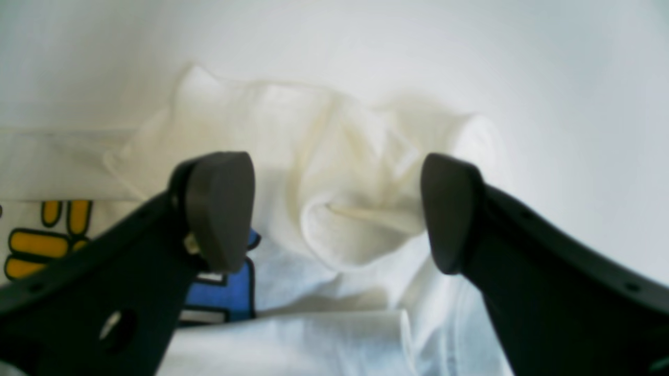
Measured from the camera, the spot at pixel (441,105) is 18.8 centimetres away.
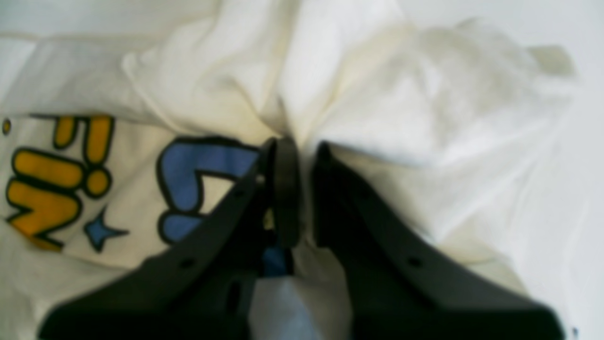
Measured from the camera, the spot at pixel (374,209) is 7.6 centimetres away.
